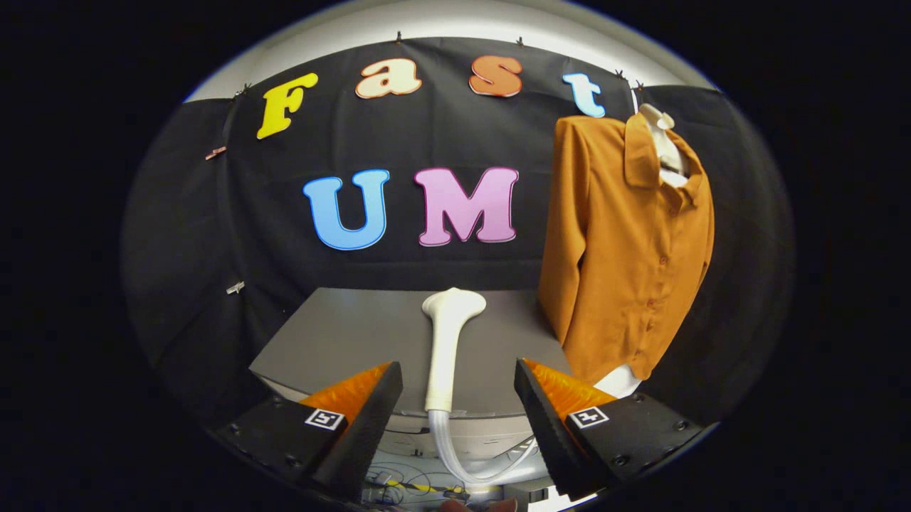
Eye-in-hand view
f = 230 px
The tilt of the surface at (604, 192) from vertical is 11 degrees.
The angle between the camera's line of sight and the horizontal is 26 degrees.
